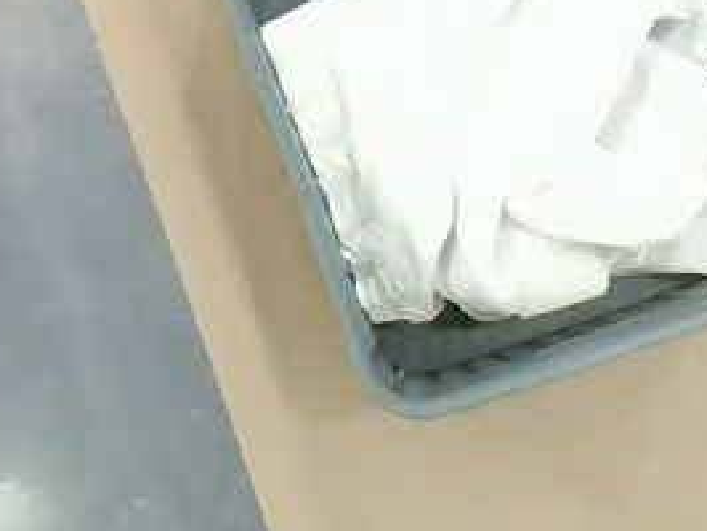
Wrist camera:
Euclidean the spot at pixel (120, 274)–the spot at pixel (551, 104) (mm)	1085
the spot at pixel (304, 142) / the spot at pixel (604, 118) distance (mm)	125
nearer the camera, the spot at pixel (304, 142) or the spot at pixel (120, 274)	spot at pixel (304, 142)
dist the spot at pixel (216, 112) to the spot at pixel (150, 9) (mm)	69
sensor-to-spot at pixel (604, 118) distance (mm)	370
